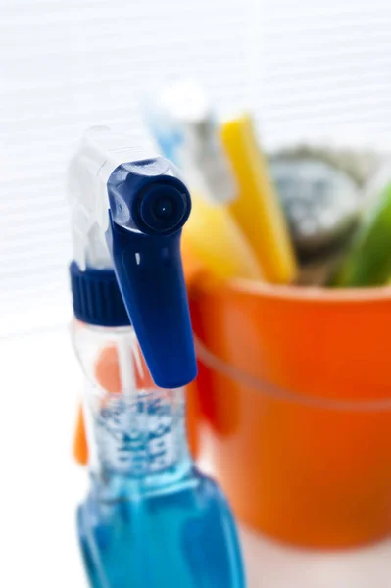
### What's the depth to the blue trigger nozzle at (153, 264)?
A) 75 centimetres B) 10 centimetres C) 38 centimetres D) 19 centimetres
C

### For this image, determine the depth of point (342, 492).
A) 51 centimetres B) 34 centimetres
A

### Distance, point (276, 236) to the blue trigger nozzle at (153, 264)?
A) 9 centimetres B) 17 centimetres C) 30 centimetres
B

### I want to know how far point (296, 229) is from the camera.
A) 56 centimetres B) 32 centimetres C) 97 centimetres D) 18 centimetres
A

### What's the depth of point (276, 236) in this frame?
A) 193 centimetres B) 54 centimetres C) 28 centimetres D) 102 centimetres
B

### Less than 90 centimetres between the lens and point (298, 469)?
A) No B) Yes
B

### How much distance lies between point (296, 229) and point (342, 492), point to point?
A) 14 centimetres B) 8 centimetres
A

